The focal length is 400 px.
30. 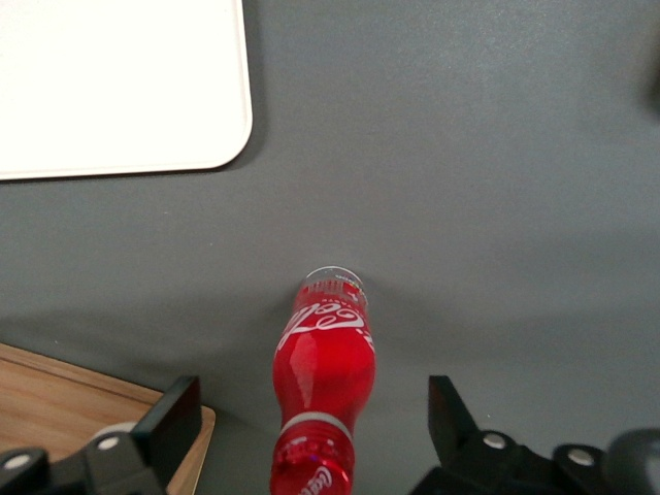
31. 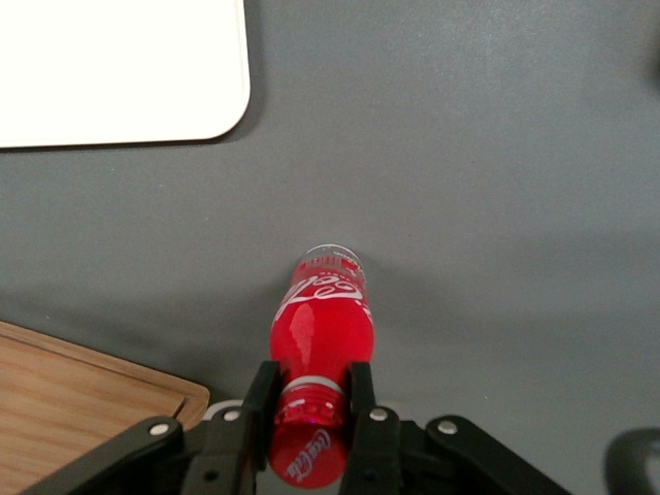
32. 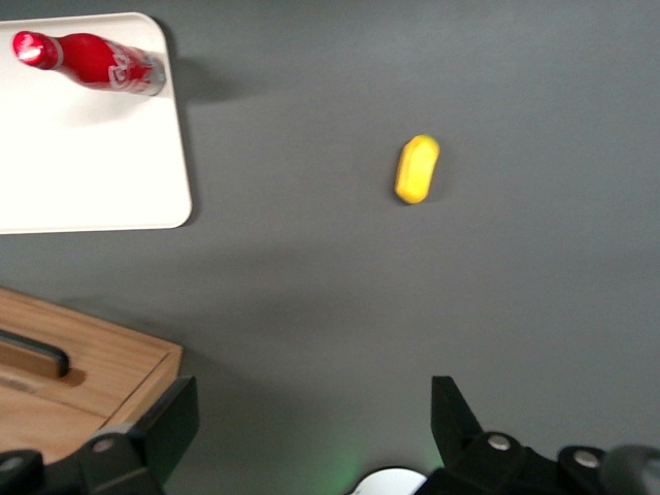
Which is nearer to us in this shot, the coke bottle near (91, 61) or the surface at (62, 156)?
the coke bottle near (91, 61)

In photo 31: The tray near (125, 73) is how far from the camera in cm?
26.7 cm

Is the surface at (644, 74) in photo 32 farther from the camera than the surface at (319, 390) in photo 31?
yes

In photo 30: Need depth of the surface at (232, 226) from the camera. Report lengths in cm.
29.4 cm

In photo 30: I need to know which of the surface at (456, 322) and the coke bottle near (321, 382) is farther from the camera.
the surface at (456, 322)

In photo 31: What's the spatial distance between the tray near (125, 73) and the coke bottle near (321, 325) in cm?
22.4 cm

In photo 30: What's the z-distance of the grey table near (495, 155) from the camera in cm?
28.2 cm

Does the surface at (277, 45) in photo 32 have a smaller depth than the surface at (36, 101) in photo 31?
no

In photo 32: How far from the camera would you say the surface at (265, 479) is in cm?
69.1 cm

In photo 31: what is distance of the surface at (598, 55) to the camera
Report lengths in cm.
26.5 cm

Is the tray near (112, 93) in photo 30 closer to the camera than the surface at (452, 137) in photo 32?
yes

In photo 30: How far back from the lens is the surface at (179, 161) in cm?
28.2 cm

